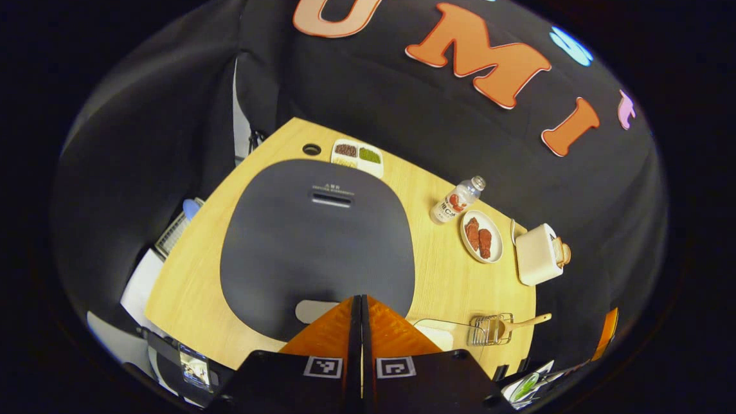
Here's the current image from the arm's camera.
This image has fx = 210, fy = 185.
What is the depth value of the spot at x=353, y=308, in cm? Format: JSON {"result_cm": 11.7}
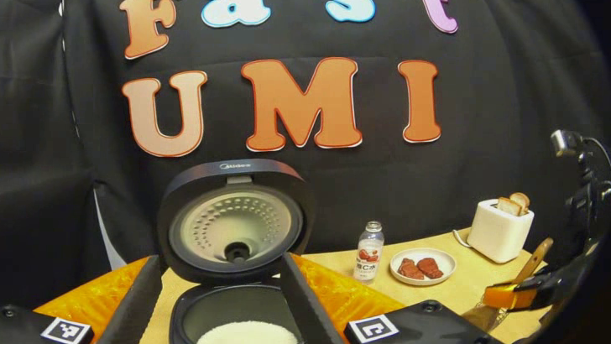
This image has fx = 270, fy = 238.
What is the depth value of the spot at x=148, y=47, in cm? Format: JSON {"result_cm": 72.4}
